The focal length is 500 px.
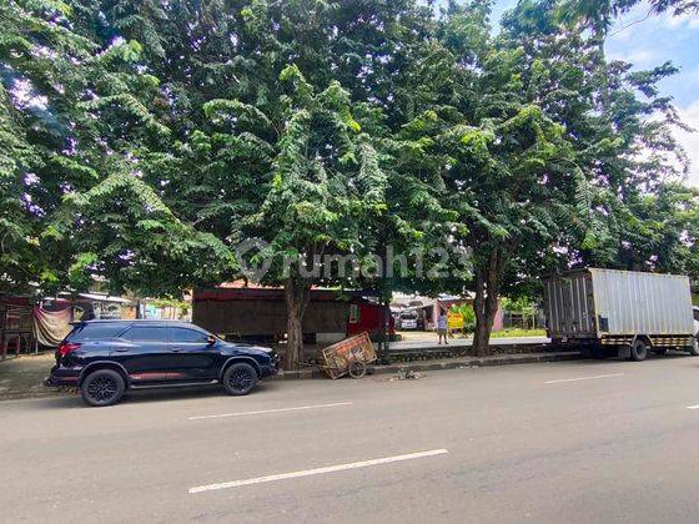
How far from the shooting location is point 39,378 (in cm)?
1308

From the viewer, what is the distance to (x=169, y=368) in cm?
1050

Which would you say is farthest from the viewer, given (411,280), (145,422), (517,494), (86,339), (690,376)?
(411,280)

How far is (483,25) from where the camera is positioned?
1672 centimetres

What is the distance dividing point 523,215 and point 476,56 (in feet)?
18.5

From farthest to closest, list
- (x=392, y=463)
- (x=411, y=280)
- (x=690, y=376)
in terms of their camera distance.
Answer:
(x=411, y=280) → (x=690, y=376) → (x=392, y=463)

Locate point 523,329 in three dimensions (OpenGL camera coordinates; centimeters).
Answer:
(1347, -526, -3830)

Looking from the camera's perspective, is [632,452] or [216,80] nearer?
[632,452]

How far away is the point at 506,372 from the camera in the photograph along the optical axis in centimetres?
1434

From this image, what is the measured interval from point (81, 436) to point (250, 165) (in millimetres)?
7663

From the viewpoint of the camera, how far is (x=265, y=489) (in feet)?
15.3

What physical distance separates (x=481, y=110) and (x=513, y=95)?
1227 mm

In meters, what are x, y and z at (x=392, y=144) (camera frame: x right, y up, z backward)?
(1.09, 2.98, -12.56)

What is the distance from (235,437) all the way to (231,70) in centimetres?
994

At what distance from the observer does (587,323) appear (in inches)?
665

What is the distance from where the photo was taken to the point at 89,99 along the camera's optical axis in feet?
37.6

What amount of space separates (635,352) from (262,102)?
48.8 feet

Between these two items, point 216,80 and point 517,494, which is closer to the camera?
point 517,494

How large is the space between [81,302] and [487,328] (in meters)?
18.4

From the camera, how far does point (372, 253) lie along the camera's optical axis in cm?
1395

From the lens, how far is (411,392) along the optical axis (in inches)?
416

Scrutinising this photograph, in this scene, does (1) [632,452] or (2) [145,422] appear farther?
(2) [145,422]

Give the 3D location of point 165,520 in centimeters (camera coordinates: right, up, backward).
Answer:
(-148, -208, -401)
